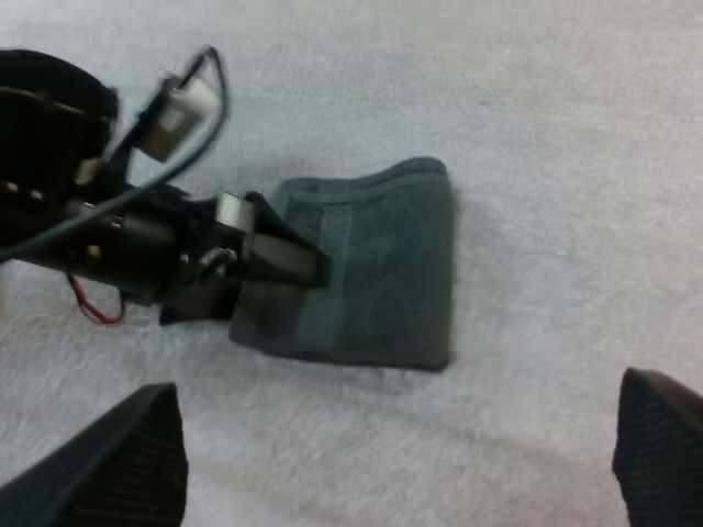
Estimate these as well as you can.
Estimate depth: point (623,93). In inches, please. Point (623,93) sits 20.1 inches from the camera.
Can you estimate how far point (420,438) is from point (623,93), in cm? The actual distance between point (623,93) and point (420,438) is close to 30.3 centimetres.
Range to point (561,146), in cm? Measured from the camera, point (561,146) is 50.0 centimetres away.
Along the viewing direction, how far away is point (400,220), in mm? In camera coordinates, point (400,220) has a depth of 489 millimetres.
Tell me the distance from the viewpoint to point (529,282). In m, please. Point (529,282) is at a depth of 0.457 metres.
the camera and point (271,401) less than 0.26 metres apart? No.
